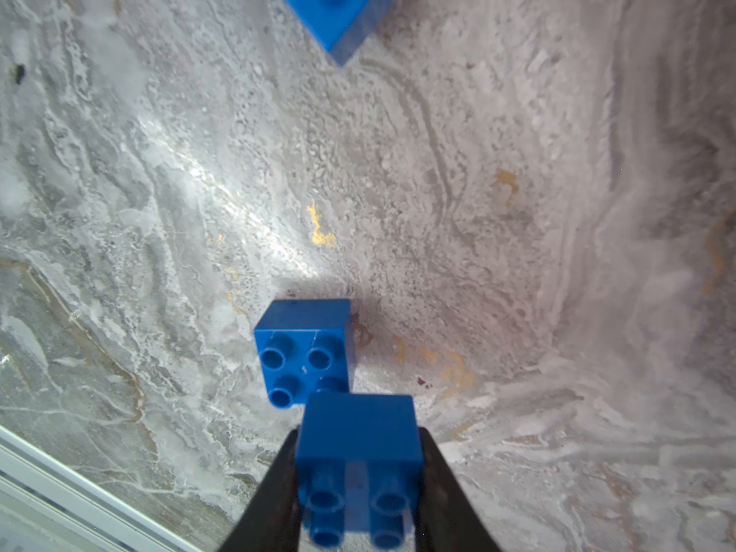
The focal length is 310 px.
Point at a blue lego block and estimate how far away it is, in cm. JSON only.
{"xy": [358, 453], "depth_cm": 6.9}
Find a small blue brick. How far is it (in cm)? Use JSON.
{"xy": [340, 21], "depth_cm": 5.4}
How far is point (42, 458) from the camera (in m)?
0.181
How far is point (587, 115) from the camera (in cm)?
8.9
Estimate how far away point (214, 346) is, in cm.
13.6
